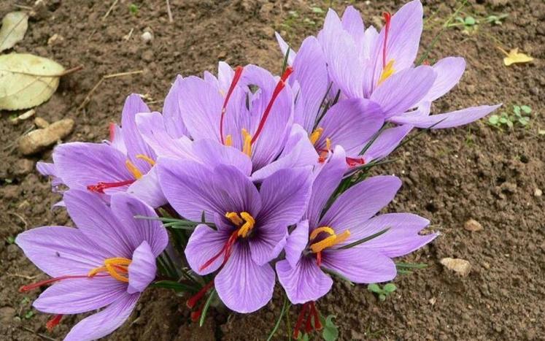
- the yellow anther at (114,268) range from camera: 0.27 m
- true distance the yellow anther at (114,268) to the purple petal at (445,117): 0.11 m
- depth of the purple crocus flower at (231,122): 0.27 m
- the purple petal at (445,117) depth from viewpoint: 0.28 m
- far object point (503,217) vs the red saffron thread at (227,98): point (503,217)
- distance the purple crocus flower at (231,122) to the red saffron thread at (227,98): 0.01 m
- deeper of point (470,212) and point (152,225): point (470,212)
